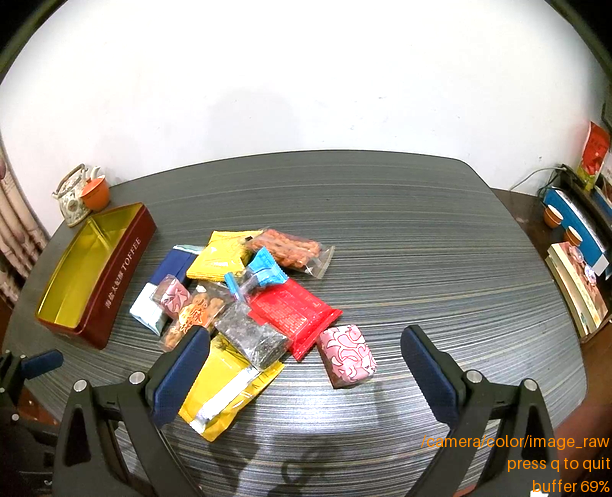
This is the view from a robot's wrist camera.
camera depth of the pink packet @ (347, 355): 17.1 centimetres.
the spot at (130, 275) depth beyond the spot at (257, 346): 9.6 centimetres.
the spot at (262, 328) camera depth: 18.4 centimetres.
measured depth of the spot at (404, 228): 29.8 centimetres.
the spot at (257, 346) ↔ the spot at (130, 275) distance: 24.2 centimetres.
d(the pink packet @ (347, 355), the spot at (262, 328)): 7.2 centimetres.
